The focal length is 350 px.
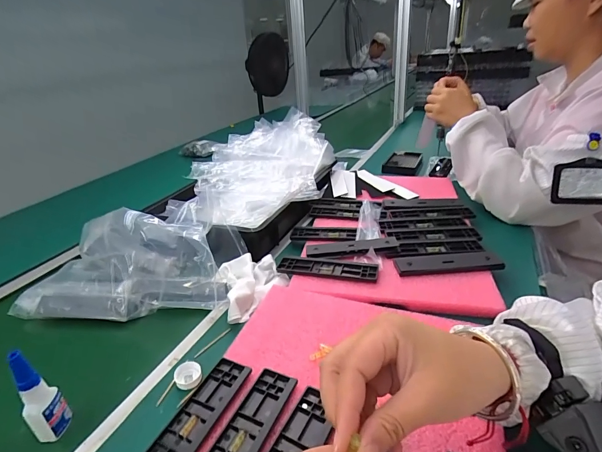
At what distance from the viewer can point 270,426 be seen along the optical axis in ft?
1.10

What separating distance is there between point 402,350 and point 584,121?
630mm

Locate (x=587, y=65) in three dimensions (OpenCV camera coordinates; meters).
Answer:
(0.567, -0.318, 0.695)

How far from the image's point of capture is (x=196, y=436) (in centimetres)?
33.0

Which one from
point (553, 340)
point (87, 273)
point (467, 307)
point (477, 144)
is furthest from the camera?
point (477, 144)

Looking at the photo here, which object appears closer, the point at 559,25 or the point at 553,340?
the point at 553,340

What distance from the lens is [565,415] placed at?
24.0cm

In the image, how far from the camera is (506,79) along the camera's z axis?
156.8cm

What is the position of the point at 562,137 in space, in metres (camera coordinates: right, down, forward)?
(0.470, -0.159, 0.631)

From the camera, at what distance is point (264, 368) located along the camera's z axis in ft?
1.28

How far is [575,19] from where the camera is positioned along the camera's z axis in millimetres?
668

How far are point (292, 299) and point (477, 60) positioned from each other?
1.56 m

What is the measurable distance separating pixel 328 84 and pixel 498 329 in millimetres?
2533

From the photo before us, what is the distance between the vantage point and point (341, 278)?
53.0 cm

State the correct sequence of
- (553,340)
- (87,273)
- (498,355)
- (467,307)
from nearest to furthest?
(498,355) → (553,340) → (467,307) → (87,273)

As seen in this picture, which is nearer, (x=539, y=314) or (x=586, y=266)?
(x=539, y=314)

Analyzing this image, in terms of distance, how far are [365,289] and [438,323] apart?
10.9 centimetres

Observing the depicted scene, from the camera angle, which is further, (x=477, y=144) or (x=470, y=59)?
(x=470, y=59)

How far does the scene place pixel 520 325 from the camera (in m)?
0.30

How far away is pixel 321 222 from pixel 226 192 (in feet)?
0.66

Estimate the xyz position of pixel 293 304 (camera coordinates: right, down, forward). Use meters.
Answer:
(-0.012, 0.111, 0.490)

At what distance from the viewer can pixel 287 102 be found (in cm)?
216.3

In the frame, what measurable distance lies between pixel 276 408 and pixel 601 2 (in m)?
0.88
